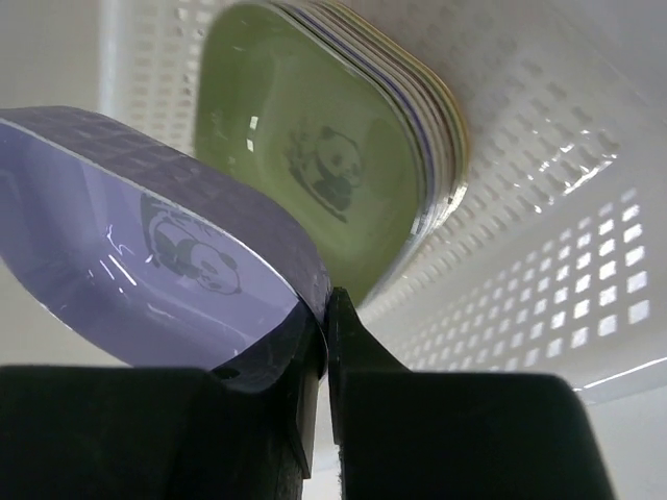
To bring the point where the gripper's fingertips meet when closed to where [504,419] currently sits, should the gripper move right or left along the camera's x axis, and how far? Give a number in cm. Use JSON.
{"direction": "right", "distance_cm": 1.8}

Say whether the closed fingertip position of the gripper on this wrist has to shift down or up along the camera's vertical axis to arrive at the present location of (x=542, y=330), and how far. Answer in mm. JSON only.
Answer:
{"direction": "down", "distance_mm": 32}

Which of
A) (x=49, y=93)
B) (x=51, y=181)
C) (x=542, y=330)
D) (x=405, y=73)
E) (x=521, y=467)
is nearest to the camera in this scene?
(x=521, y=467)

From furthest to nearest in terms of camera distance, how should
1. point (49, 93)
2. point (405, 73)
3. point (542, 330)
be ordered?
point (49, 93) > point (542, 330) > point (405, 73)

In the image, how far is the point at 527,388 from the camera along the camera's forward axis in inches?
1.30

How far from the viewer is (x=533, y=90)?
19.2 centimetres

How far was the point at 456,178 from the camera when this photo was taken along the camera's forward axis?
197 millimetres

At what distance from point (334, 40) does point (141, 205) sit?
10.7 cm

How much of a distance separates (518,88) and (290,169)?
134mm

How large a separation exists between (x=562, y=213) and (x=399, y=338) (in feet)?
0.537

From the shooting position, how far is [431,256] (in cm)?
27.4

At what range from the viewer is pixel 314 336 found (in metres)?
0.100

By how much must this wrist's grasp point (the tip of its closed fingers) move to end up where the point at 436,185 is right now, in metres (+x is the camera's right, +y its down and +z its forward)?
(0.046, -0.046, 0.029)

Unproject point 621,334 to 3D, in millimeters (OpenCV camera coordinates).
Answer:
(149, 47, 217)

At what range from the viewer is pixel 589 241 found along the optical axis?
0.207 m

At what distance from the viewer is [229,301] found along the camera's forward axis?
0.604 feet

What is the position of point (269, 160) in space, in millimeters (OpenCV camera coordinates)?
(-46, -54, 258)

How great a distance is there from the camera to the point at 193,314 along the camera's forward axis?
19.6 centimetres

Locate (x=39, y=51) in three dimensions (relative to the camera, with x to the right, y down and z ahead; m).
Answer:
(-0.200, -0.129, 0.267)

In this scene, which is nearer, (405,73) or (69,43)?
(405,73)

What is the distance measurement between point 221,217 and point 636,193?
7.25 inches

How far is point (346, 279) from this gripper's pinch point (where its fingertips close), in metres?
0.103

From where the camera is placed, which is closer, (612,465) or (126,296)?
(126,296)

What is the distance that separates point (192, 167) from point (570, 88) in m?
0.167

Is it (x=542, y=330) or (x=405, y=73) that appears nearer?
(x=405, y=73)

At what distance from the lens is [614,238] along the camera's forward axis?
0.653 ft

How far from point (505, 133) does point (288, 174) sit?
0.419 ft
